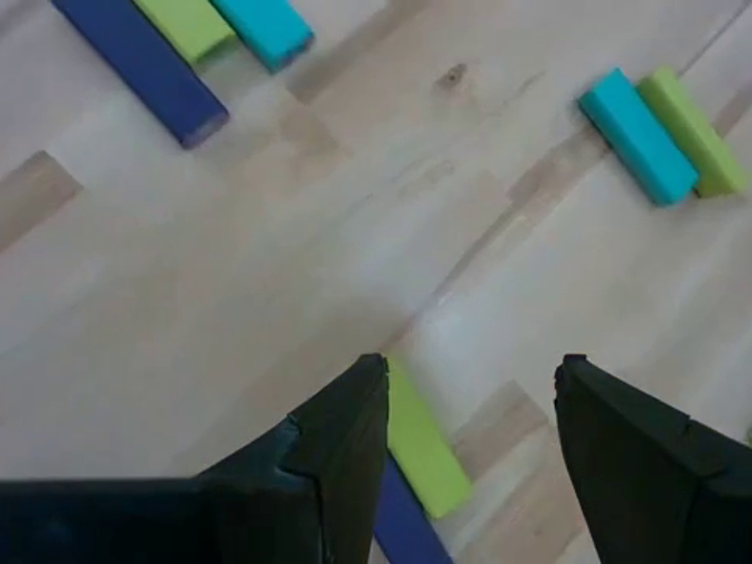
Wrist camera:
If this photo were flipped left to right, which half would the yellow-green bar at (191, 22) appear in, left or right?
=> right
If crop_x is updated from the yellow-green block at (724, 180)'s center x to the yellow-green bar's center x, does the crop move toward the left or right?
=> left
